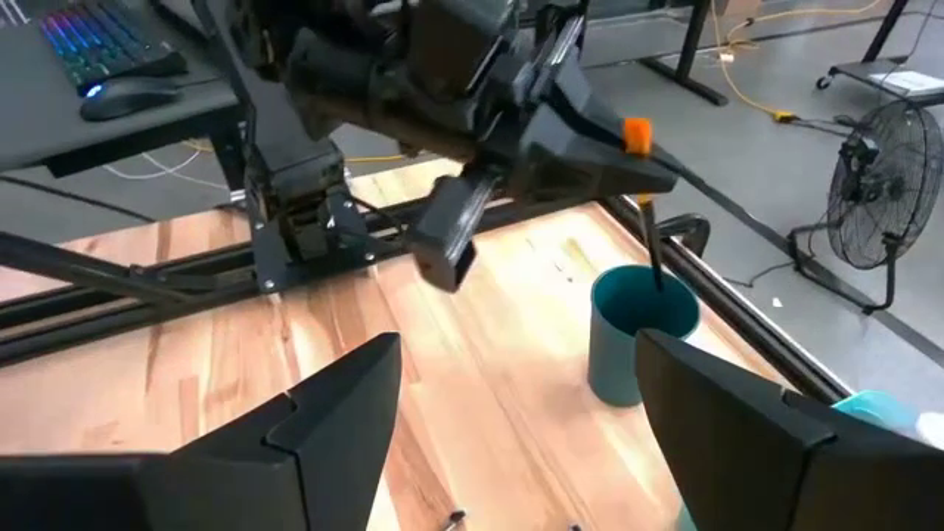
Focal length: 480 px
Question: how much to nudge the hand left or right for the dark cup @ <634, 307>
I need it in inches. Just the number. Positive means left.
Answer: -4.7

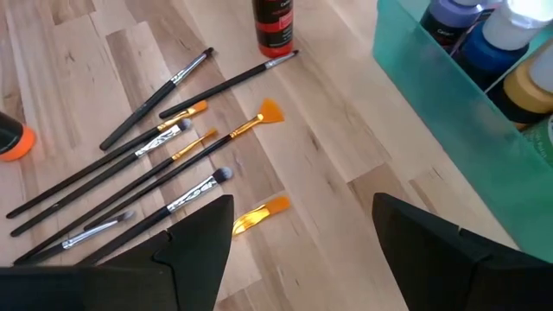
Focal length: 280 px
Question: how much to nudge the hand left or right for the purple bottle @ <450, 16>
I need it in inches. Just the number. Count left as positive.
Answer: -4.0

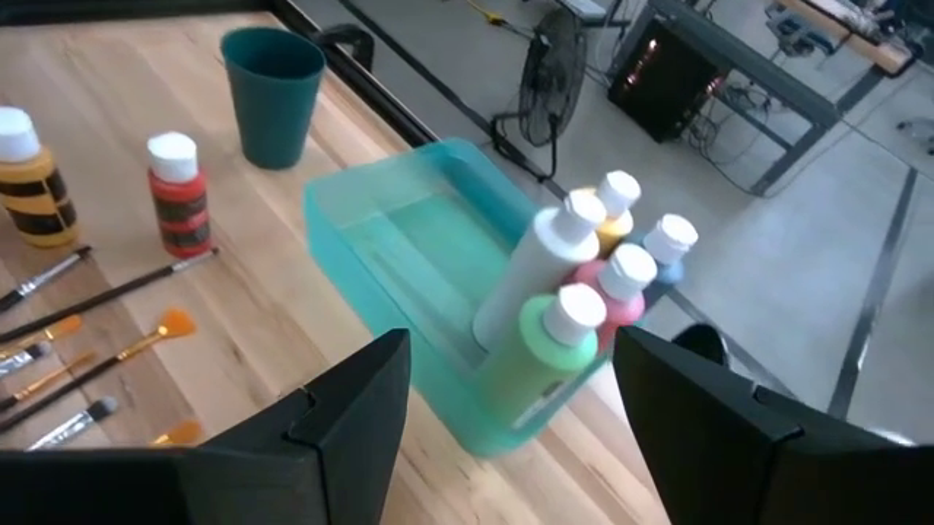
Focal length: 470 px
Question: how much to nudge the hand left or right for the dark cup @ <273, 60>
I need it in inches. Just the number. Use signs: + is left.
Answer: +7.7

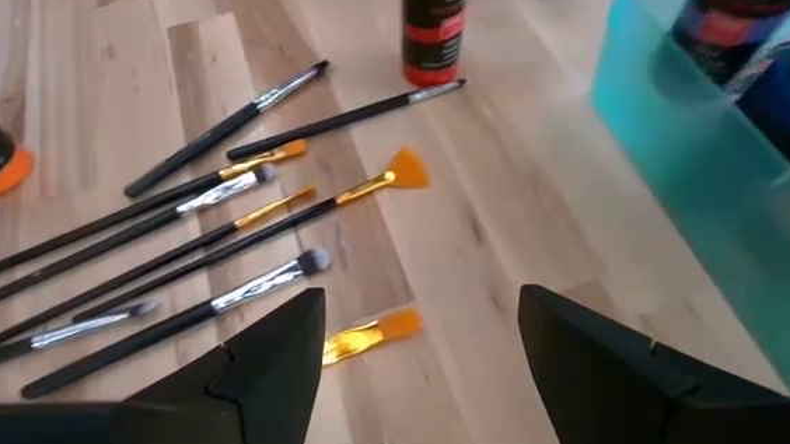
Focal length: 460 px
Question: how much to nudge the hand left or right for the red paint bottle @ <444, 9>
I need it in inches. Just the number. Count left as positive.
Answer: -0.7

